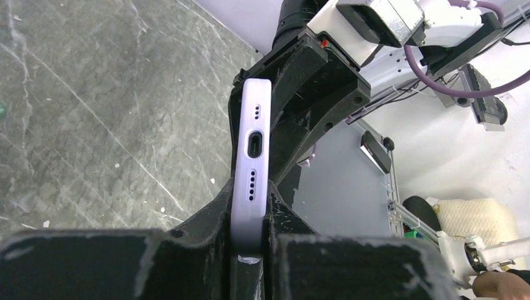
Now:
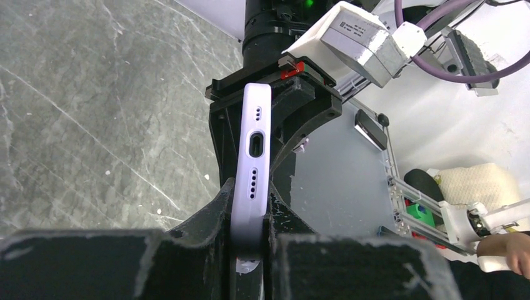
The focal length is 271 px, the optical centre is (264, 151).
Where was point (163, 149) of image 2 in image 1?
[173, 149]
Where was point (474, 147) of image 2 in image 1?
[475, 180]
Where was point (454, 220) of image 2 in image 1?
[451, 252]
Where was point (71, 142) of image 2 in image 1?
[85, 131]
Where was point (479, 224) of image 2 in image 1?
[475, 259]
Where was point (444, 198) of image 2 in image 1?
[441, 228]
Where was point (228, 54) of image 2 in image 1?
[245, 63]
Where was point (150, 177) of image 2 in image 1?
[158, 174]
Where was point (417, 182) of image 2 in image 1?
[415, 210]
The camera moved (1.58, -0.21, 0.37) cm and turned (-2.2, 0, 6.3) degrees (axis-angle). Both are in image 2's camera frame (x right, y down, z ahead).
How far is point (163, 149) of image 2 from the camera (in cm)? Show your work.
Same point in image 1: (173, 149)
Lens distortion: small
Corrected for the turn = (173, 149) rotated by (2.2, 0, -6.3) degrees = (173, 149)
Disparity in x = 173 − 163 = 10 px
Pixels from centre = 173 − 264 = -91 px
Depth = (focal length × move right − pixels from centre × move ahead) / disparity = (271 × 1.58 − (-91) × 0.37) / 10 = (428.18 − (-33.67)) / 10 = 461.85 / 10 = 46.2 cm
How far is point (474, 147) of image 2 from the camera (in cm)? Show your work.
Same point in image 1: (475, 180)
Lens distortion: small
Corrected for the turn = (475, 180) rotated by (2.2, 0, -6.3) degrees = (476, 146)
Disparity in x = 476 − 474 = 2 px, too small to triangulate
Depth by eye ≈ 130.1 cm
